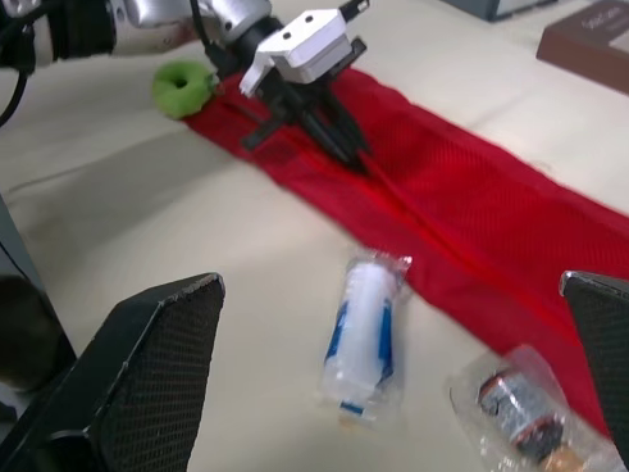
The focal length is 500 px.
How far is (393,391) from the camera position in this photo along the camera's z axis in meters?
0.281

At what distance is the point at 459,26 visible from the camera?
25.17 inches

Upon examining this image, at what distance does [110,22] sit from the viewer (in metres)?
0.356

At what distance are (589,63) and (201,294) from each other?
1.901 ft

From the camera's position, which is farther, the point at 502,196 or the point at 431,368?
the point at 502,196

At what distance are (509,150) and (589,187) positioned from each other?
2.94 inches

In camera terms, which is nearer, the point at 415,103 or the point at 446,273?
the point at 446,273

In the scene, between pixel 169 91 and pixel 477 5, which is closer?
pixel 169 91

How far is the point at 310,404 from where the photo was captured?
276mm

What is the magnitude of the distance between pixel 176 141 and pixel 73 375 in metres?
0.423

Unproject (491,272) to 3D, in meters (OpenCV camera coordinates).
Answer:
(0.120, 0.025, 0.334)

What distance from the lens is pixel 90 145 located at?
46.0 cm

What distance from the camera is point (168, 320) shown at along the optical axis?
0.249 ft

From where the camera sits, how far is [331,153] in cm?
41.6

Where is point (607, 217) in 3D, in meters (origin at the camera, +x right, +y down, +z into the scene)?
(0.223, -0.014, 0.372)

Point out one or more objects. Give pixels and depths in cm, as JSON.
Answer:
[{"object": "green roll", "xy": [182, 85], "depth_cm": 49.0}]

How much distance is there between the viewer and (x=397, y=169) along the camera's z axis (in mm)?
415

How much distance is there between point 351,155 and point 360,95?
0.110 meters
